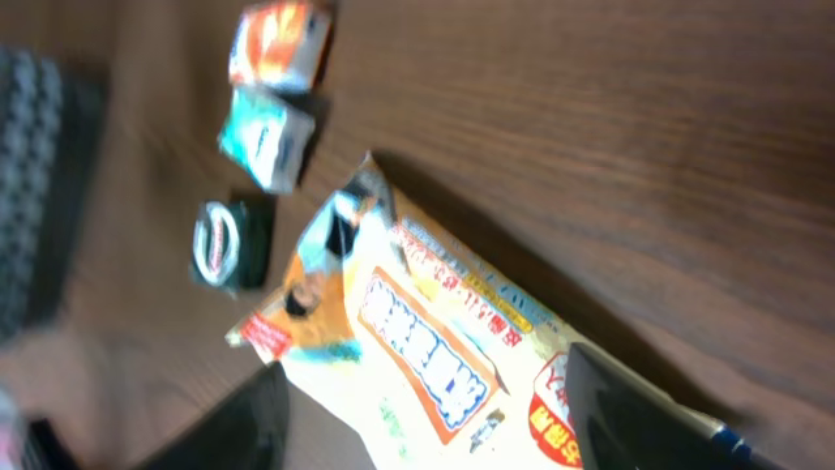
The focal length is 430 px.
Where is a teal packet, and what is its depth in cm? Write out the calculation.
Position in the image: (268, 129)
Edge pixels: (251, 173), (277, 98)
Size in pixels = sqrt((277 - 251)**2 + (173 - 98)**2) = 79 px
Real size ~ 5.3 cm
Depth = focal length * real size / size in pixels = 430 * 5.3 / 79 = 28.8 cm
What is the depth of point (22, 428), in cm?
54.1
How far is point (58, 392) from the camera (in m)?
0.522
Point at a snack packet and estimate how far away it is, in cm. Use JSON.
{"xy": [285, 26], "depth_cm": 28.5}
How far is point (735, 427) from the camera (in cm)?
15.7
